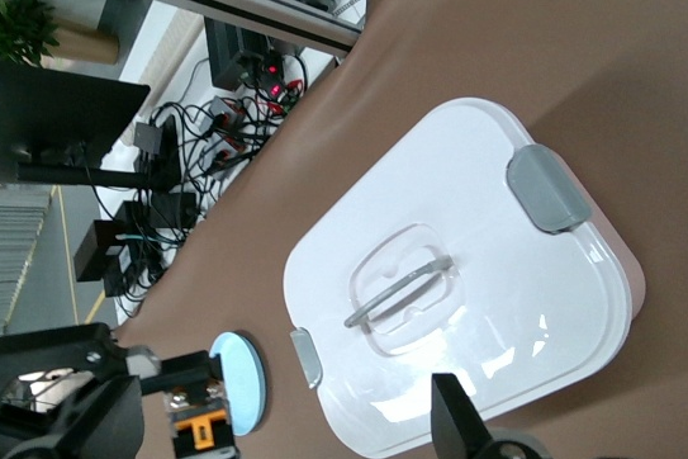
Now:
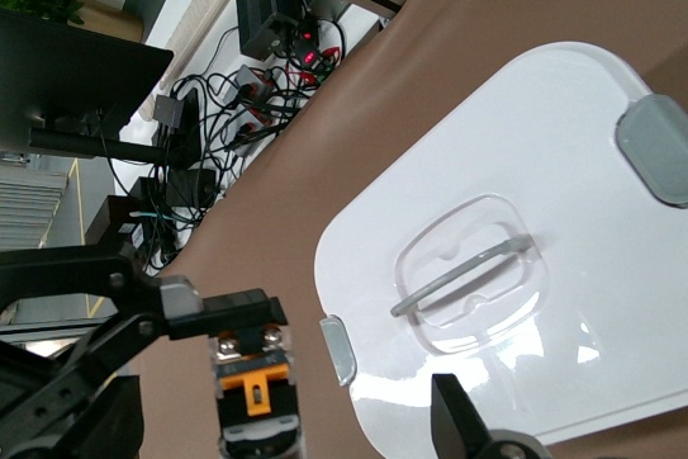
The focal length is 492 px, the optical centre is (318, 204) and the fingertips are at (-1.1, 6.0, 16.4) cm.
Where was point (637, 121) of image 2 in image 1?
[520, 165]
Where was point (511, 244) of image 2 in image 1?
[433, 265]
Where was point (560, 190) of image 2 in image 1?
[470, 220]
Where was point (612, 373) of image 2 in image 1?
[513, 365]
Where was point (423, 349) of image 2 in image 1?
[374, 353]
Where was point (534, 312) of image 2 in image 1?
[455, 319]
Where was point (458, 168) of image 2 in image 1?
[393, 200]
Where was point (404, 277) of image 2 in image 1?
[357, 292]
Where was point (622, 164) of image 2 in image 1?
[512, 199]
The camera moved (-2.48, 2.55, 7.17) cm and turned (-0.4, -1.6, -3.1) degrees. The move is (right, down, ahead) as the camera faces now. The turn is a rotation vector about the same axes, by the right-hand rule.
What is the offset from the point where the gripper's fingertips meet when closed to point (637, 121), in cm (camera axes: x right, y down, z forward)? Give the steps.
Match in image 1: (520, 165)
Lens distortion: small
Corrected for the turn = (520, 165) rotated by (0.4, 1.6, 3.1) degrees = (538, 173)
Parallax in x = 538 - 637 = -99 px
Pixels from centre = 538 - 318 = 220 px
Depth = (focal length × move right - pixels from centre × move ahead) / parallax = (492 × (-2.48) - 220 × 7.17) / (-99) = (-1220.16 - 1577.4) / (-99) = -2797.56 / (-99) = 28.3 cm
Right of the camera ≈ 18.6 cm
Down from the camera ≈ -4.9 cm
From the fingertips = (right, down, depth) - fingertips = (18.6, -4.9, 28.3) - (-1.1, 6.0, 16.4) = (19.7, -10.9, 11.9) cm
Between the fingers? no
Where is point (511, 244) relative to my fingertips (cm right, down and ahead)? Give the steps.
Match in image 1: (433, 265)
Lens distortion: small
Corrected for the turn = (433, 265) rotated by (0.4, 1.6, 3.1) degrees = (444, 268)
Parallax in x = 444 - 511 = -67 px
Pixels from centre = 444 - 318 = 126 px
Depth = (focal length × move right - pixels from centre × move ahead) / parallax = (492 × (-2.48) - 126 × 7.17) / (-67) = (-1220.16 - 903.42) / (-67) = -2123.58 / (-67) = 31.7 cm
Right of the camera = (x - centre x) × depth / focal length = (511 - 318) × 31.7 / 492 = 12.4 cm
Down from the camera = (y - centre y) × depth / focal length = (244 - 204) × 31.7 / 492 = 2.6 cm
From the fingertips = (right, down, depth) - fingertips = (12.4, 2.6, 31.7) - (-1.1, 6.0, 16.4) = (13.5, -3.4, 15.3) cm
Between the fingers? no
